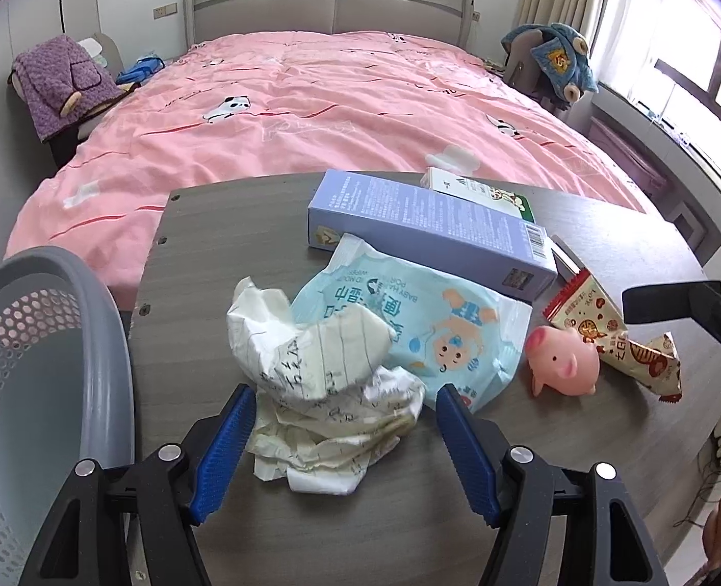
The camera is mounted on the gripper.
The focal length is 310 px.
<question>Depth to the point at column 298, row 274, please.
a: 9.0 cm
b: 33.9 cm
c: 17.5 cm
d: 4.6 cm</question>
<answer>c</answer>
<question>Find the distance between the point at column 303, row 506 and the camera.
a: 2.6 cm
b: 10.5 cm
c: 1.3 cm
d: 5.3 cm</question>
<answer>b</answer>
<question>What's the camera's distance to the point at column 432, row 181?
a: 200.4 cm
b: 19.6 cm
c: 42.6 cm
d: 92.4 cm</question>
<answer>b</answer>
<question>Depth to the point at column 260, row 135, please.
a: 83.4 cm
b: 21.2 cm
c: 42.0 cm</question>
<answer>c</answer>
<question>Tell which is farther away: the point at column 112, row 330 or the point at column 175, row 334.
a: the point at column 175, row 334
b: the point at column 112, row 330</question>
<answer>a</answer>
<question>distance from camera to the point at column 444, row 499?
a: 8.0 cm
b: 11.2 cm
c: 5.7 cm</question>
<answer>b</answer>
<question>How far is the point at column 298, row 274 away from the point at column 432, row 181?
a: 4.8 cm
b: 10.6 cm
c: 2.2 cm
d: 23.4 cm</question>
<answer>b</answer>
